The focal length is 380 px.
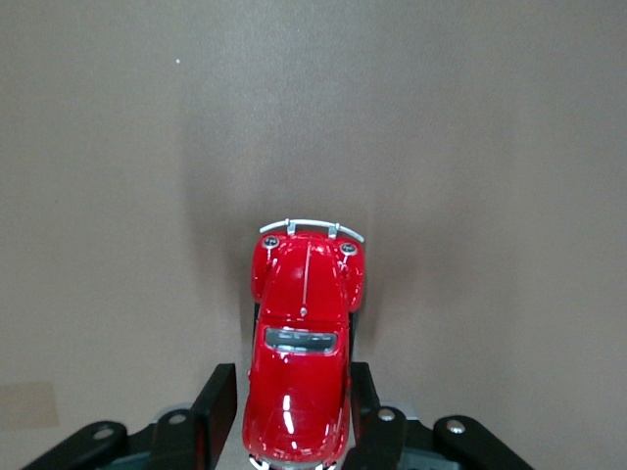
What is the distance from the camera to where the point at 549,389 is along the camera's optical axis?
0.560ft

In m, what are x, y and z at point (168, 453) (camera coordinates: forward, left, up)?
(0.092, 0.036, -0.052)

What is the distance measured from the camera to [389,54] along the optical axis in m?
0.154

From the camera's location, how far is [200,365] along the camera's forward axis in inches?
6.75

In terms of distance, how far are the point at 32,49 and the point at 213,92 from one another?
0.076 metres

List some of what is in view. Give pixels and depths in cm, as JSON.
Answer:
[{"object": "toy", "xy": [301, 313], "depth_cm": 13.6}]

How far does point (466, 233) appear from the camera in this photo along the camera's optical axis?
16.2 cm

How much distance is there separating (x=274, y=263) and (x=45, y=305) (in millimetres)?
112

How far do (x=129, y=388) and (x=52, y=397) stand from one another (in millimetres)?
37

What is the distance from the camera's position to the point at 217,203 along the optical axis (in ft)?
0.533

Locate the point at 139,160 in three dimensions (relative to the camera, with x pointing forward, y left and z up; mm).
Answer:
(161, 75, 34)

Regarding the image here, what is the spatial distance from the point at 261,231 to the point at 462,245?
0.087 meters

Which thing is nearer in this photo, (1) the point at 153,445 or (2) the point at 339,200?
(1) the point at 153,445

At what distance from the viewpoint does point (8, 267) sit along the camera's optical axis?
16.7 cm

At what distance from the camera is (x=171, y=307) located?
0.168m

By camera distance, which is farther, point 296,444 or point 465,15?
point 465,15

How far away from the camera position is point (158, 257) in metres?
0.166
